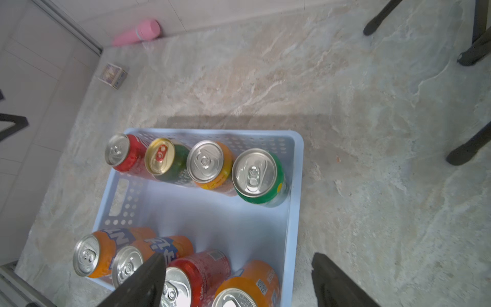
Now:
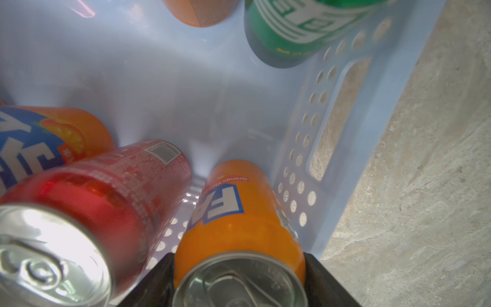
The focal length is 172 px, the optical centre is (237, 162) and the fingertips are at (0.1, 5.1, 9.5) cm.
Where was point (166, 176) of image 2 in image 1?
[214, 265]
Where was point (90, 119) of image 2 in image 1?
[186, 239]
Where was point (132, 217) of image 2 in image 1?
[199, 278]
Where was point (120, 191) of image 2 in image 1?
[197, 267]
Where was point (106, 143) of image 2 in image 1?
[191, 251]
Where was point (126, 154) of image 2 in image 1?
[199, 254]
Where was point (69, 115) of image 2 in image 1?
[180, 239]
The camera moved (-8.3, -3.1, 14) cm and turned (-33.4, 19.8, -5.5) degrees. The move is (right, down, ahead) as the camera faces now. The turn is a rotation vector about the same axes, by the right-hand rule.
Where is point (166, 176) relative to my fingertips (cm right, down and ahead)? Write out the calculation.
In image 1: (214, 265)
Lens distortion: small, but non-square pixels can throw off triangulation
Depth ≈ 11.9 cm
Right of the camera = (x - centre x) · depth / focal length = (166 - 237) · 11.9 / 172 = -4.9 cm
Down from the camera = (y - centre y) · depth / focal length = (176 - 162) · 11.9 / 172 = 1.0 cm
From the fingertips = (right, down, depth) - fingertips = (-4.9, 1.0, 11.9) - (0.1, 5.1, 9.5) = (-5.0, -4.1, 2.4) cm
Would closing now pinch that exact spot? no
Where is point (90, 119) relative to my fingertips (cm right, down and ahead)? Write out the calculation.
In image 1: (186, 239)
Lens distortion: small, but non-square pixels can throw off triangulation
Depth ≈ 15.0 cm
Right of the camera ≈ -12.8 cm
Down from the camera ≈ -3.5 cm
From the fingertips = (right, down, depth) - fingertips = (-12.8, -3.5, 15.0) - (0.1, 5.1, 9.5) = (-12.9, -8.6, 5.5) cm
Would closing now pinch that exact spot? no
